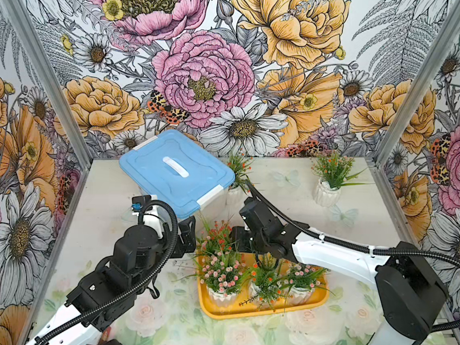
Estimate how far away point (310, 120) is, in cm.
114.2
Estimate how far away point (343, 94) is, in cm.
106.5
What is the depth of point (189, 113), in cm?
112.7
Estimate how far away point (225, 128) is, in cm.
117.1
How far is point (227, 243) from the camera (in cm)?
79.9
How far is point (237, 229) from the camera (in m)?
0.797
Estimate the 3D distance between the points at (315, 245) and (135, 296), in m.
0.343
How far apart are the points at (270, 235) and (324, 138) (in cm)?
67.7
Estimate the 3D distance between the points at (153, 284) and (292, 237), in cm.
29.8
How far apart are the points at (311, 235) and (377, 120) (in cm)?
75.7
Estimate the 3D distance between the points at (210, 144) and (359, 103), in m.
0.566
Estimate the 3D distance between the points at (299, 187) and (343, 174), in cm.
18.2
